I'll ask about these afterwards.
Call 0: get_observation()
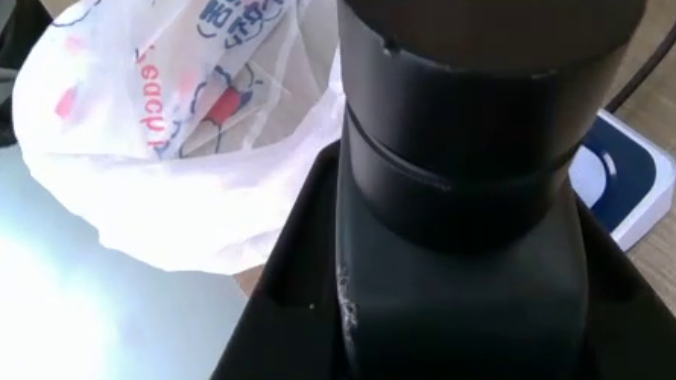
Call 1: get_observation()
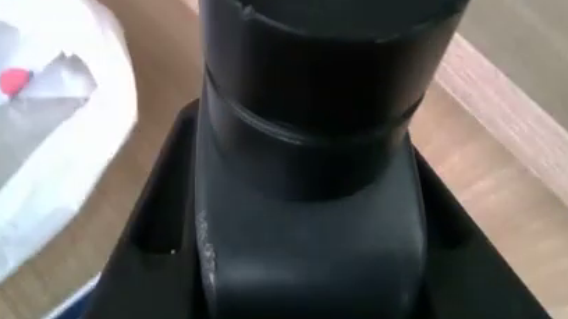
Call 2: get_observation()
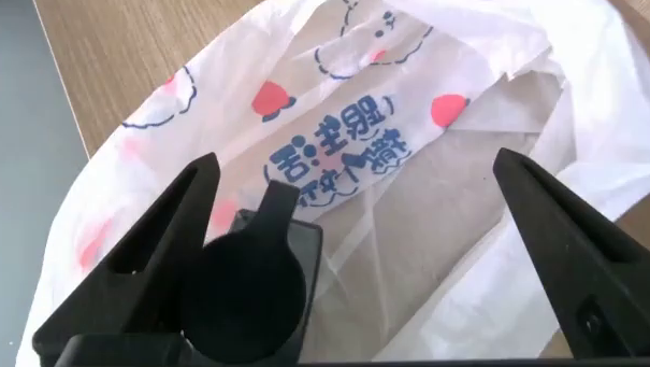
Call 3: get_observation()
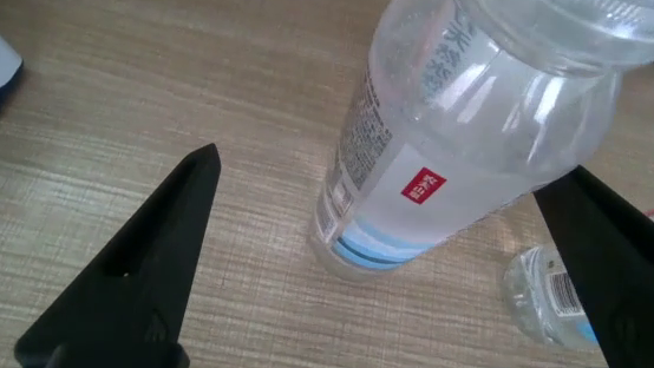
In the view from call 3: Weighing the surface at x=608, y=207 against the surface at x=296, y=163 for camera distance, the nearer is the surface at x=608, y=207.
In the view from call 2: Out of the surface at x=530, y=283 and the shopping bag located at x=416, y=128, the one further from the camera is the shopping bag located at x=416, y=128.
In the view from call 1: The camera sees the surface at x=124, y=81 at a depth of thirty-nine centimetres.
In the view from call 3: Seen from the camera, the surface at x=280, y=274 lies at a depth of twenty-two centimetres.
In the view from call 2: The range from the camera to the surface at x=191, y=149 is nineteen centimetres.
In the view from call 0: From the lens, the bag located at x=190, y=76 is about thirty-six centimetres away.
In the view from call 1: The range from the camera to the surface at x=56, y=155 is thirty-two centimetres.
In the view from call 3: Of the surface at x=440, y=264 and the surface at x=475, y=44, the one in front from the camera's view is the surface at x=475, y=44.
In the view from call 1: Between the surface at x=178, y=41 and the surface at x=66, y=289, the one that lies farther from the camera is the surface at x=178, y=41.
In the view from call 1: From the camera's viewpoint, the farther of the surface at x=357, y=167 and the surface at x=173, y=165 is the surface at x=173, y=165.
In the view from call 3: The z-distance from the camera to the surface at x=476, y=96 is eight centimetres.
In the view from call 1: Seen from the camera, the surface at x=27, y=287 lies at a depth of thirty-one centimetres.
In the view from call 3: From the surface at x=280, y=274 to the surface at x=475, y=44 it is seventeen centimetres.
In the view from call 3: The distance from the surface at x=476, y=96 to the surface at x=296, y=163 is seventeen centimetres.
